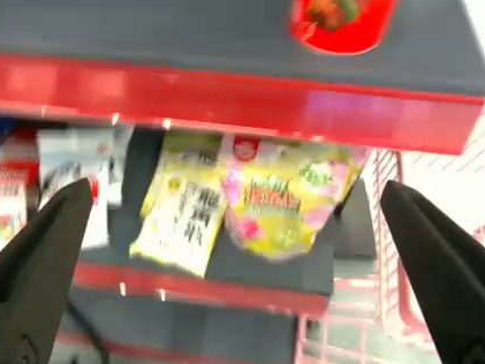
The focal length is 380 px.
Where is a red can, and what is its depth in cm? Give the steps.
Position in the image: (339, 24)
Opposite edges: (290, 25), (386, 25)
Apparent span = 386 - 290 = 96 px
Actual span ≈ 6.0 cm
Depth = focal length * actual span / apparent span = 380 * 6.0 / 96 = 23.8 cm
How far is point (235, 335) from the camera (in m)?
0.968
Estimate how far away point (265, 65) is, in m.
0.245
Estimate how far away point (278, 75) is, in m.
0.244
